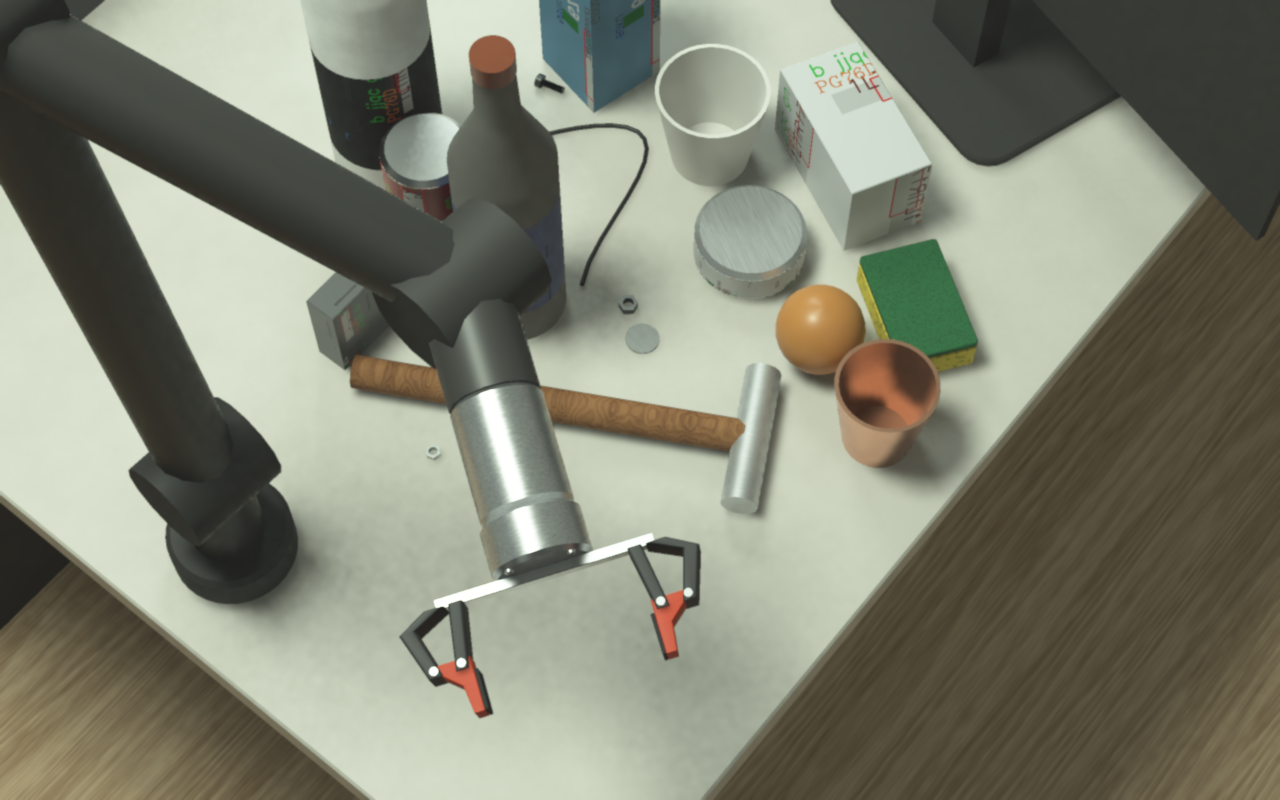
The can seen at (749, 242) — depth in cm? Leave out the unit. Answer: 163
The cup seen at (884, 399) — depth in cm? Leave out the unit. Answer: 159
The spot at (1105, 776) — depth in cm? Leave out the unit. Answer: 218
